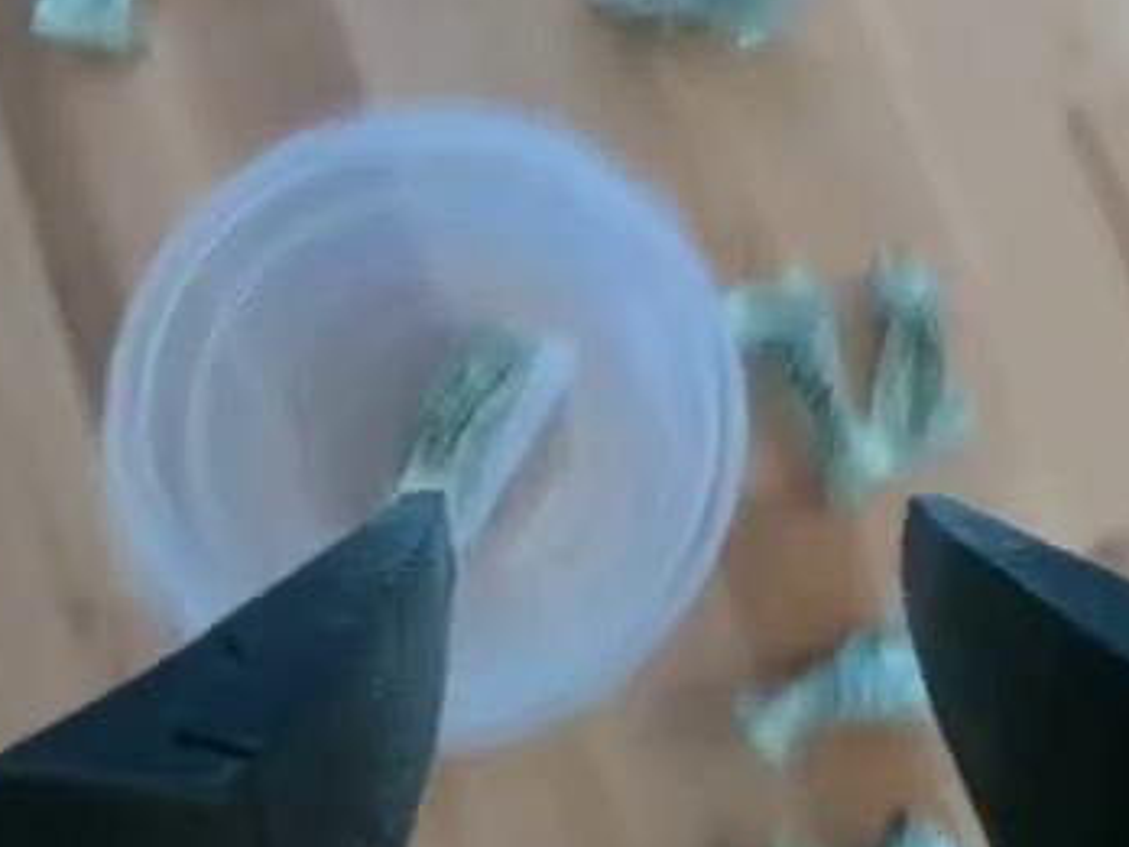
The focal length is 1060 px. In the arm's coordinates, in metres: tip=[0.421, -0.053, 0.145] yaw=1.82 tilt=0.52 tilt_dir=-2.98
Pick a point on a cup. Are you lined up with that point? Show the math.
Cup: at (215, 352)
Where the gripper would land: (636, 531)
Gap right in the image ≈ -0.078 m
Gap up in the image ≈ 0.032 m
Image right, in the arm's axes = (cos(yaw), sin(yaw)) = (cos(1.82), sin(1.82)) = (-0.247, 0.969)
Image up, in the arm's axes = (-sin(yaw), cos(yaw)) = (-0.969, -0.247)
Move = gap right × image right + gap up × image up = -0.078 × (-0.247, 0.969) + 0.032 × (-0.969, -0.247) = (-0.012, -0.083) m
New position = tip + move = (0.421, -0.053) + (-0.012, -0.083) = (0.409, -0.136) m
Length of the move = √((-0.012)² + (-0.083)²) = 0.084 m
Lined up (within 0.02 m)? 0.084 ≥ 0.02, so no
